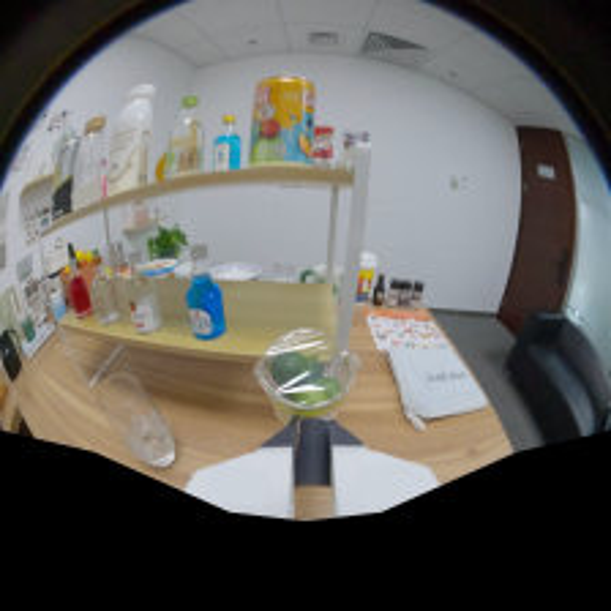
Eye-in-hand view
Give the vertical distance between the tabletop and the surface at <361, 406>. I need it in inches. Its height is 0.0 inches.
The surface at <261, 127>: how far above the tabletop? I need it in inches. Its height is 14.5 inches.
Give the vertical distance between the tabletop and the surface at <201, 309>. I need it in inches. Its height is 7.9 inches.
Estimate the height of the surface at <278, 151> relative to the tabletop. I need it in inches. It's 13.5 inches up.
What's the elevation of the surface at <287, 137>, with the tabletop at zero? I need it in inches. Its height is 14.0 inches.
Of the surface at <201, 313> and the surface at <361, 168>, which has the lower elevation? The surface at <201, 313> is lower.
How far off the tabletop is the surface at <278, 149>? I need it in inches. It's 13.6 inches up.
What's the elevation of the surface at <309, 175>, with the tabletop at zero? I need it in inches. Its height is 12.7 inches.
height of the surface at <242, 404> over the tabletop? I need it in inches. It's 0.0 inches up.
